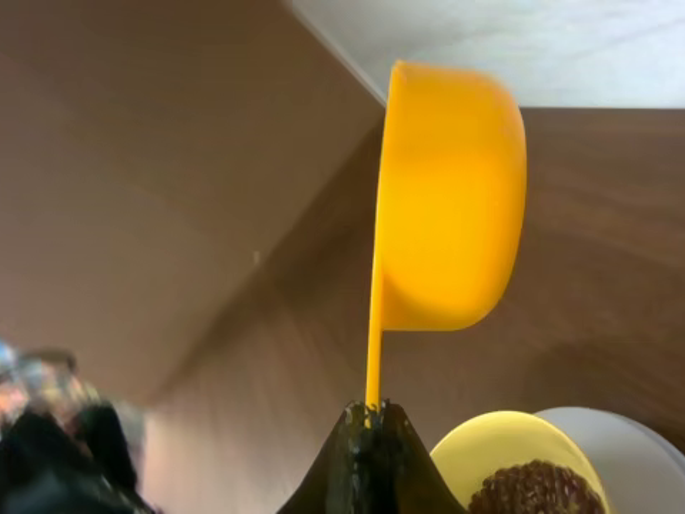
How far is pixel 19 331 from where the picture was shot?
0.881m

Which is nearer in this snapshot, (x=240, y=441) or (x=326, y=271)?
(x=240, y=441)

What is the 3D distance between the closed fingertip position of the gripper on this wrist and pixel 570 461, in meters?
0.192

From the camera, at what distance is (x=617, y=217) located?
0.374 m

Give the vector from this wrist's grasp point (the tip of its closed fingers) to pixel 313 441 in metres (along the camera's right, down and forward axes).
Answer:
(-0.038, 0.166, 0.412)

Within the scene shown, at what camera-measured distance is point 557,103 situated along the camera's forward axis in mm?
523

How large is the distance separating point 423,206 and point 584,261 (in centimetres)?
33.5

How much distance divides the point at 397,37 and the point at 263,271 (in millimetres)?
504

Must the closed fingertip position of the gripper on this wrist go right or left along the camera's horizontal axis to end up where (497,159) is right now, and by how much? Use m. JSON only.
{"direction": "right", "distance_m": 0.026}

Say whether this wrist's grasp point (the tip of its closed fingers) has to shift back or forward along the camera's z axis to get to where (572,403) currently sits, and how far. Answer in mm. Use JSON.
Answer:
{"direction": "forward", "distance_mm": 217}

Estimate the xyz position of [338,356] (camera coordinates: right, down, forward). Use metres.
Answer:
(-0.003, 0.120, 0.566)

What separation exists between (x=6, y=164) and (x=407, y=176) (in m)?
0.901

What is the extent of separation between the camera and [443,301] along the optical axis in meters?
0.101

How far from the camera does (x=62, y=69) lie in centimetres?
77.5

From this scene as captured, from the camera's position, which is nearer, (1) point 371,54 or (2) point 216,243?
(1) point 371,54

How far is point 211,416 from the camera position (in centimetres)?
73.3

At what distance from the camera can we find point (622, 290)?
33.2cm

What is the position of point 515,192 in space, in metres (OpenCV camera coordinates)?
(0.039, -0.014, 0.100)

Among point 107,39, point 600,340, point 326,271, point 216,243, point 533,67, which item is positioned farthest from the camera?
point 216,243

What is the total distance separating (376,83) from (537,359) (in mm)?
671

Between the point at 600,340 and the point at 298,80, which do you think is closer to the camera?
the point at 600,340

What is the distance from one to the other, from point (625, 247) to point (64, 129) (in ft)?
2.762

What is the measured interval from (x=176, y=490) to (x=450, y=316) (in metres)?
0.706

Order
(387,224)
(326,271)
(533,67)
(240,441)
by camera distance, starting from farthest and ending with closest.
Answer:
1. (326,271)
2. (240,441)
3. (533,67)
4. (387,224)

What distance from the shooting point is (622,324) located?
317 mm

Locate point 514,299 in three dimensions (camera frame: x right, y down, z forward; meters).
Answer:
(0.156, 0.038, 0.408)

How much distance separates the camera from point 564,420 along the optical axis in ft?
0.884
